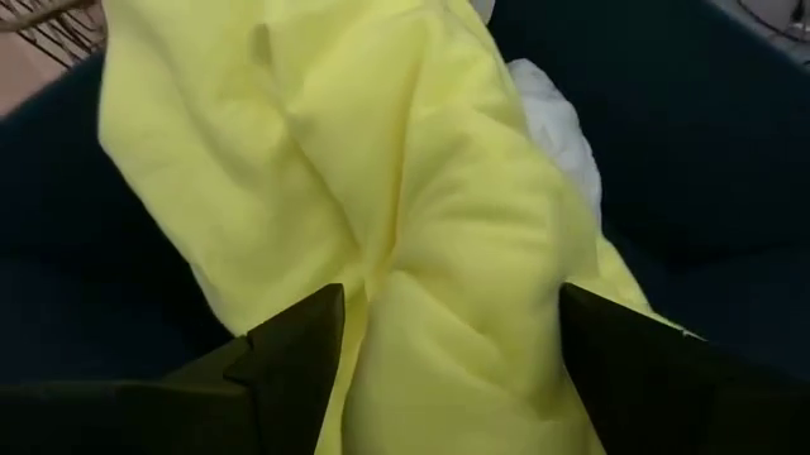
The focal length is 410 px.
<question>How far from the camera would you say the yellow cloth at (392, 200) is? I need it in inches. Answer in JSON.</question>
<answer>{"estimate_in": 4.4}</answer>
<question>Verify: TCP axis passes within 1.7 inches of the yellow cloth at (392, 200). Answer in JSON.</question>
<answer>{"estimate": true}</answer>
